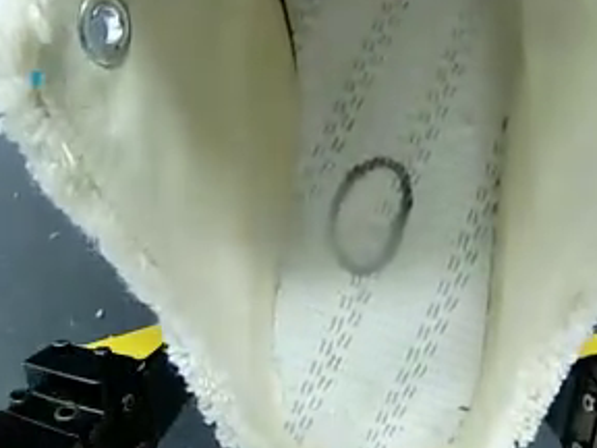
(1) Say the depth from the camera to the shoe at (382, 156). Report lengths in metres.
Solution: About 0.129 metres.
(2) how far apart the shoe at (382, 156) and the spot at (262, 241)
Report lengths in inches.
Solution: About 1.8 inches.
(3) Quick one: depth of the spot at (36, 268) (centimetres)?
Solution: About 15.3 centimetres.
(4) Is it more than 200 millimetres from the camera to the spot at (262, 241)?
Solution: No.
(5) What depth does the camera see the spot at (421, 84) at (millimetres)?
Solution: About 128 millimetres.
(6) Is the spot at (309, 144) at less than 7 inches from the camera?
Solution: Yes.
